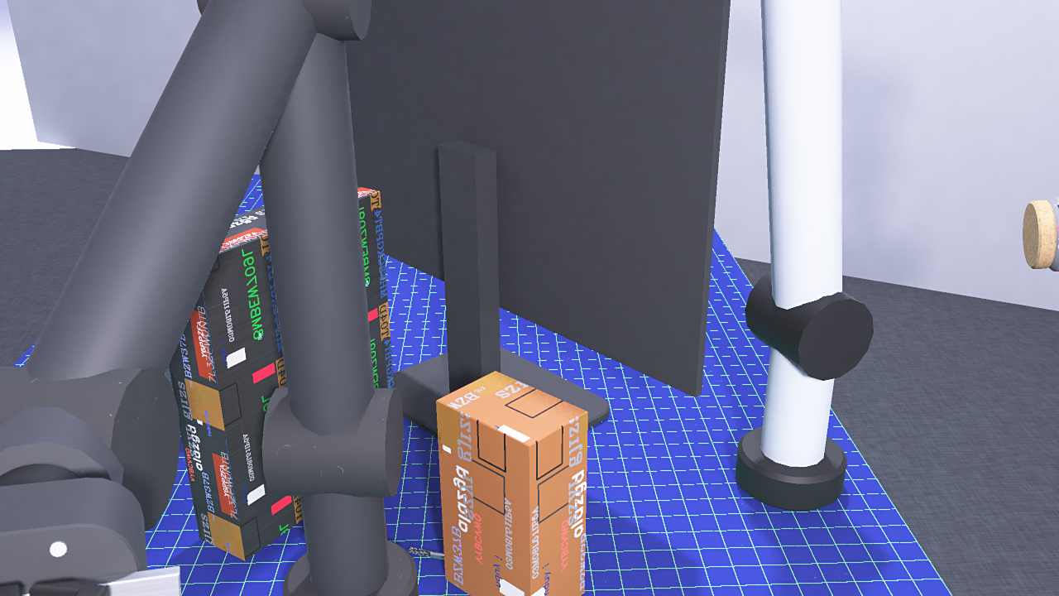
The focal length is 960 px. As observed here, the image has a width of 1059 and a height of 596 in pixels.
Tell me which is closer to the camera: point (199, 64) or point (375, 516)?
point (199, 64)

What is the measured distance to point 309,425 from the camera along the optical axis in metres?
0.64

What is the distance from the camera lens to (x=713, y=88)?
685 mm

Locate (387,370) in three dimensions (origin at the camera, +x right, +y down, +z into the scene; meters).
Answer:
(-0.132, 0.067, 0.892)

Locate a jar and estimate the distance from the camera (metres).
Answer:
[1042, 234], 0.897 metres

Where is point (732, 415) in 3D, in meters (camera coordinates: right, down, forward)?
(0.210, 0.122, 0.991)

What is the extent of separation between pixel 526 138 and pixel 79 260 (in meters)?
0.47

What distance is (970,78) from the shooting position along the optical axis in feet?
10.16

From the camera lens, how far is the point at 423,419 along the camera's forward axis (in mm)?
970

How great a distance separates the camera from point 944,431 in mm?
2534

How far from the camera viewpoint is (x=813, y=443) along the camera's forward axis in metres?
0.84

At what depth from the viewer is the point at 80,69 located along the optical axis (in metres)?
5.04

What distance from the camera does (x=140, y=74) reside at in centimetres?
484.5

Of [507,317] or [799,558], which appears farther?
[507,317]

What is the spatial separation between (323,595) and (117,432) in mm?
327

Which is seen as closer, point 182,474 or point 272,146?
point 272,146

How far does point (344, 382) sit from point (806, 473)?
1.403ft

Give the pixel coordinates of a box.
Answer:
[512, 489]

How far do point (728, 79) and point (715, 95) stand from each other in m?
2.91
